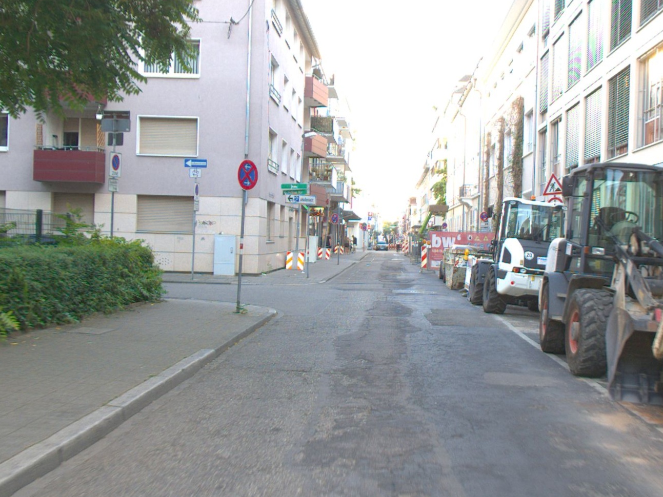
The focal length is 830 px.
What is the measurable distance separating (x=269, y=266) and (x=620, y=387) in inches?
1001

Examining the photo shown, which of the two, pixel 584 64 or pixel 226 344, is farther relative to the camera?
pixel 584 64

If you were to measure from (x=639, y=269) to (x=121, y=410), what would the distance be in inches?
231

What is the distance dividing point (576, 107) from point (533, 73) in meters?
10.2

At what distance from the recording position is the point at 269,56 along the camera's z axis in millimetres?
32073

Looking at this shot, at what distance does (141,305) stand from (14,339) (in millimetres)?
5434

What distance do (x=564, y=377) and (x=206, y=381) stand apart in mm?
3889

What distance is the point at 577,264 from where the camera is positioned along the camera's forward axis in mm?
11470

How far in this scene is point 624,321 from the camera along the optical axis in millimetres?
8118

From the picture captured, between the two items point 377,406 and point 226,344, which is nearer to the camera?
point 377,406

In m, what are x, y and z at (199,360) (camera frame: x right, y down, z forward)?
(-1.61, 1.31, 10.14)

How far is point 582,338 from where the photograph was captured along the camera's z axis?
984cm

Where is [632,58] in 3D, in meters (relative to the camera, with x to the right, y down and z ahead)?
(8.47, -5.10, 23.00)

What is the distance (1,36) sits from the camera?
47.7 ft

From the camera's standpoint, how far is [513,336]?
1280cm

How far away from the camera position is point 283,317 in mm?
15625

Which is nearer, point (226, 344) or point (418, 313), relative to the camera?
point (226, 344)

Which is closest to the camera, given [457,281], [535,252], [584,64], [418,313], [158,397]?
[158,397]

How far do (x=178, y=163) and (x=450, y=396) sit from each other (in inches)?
961

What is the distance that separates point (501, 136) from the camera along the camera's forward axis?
4975cm

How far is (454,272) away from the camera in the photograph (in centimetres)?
2650

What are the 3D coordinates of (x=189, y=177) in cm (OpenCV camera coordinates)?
(-526, -251, 3083)

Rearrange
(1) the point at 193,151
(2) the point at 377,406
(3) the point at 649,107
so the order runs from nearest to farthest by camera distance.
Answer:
(2) the point at 377,406 < (3) the point at 649,107 < (1) the point at 193,151
